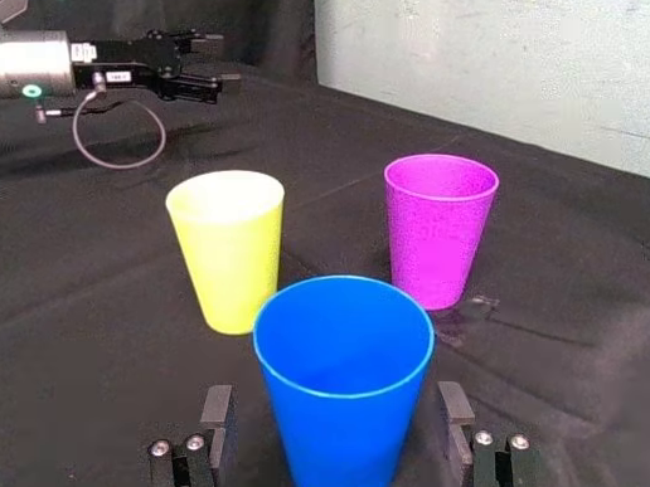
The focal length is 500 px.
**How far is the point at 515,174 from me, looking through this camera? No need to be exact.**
about 48 centimeters

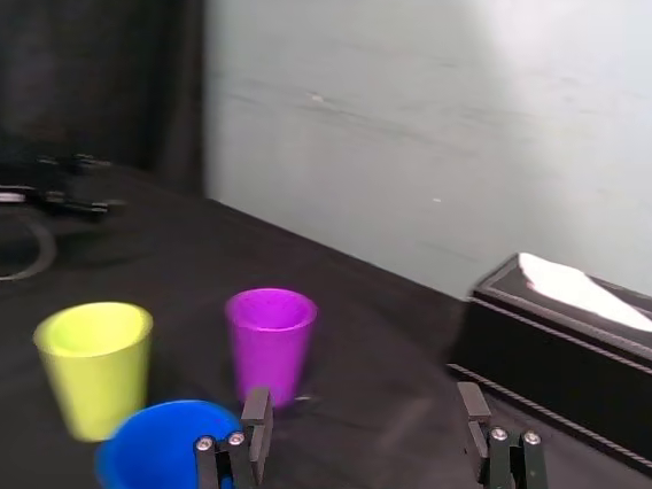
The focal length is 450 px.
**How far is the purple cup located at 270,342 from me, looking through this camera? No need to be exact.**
about 33 centimeters

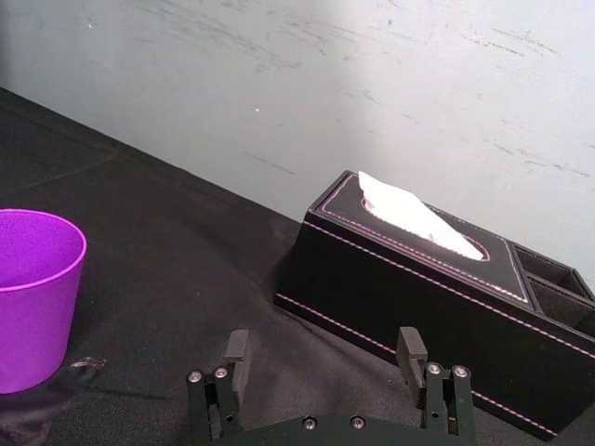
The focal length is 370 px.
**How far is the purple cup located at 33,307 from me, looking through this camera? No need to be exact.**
about 16 centimeters

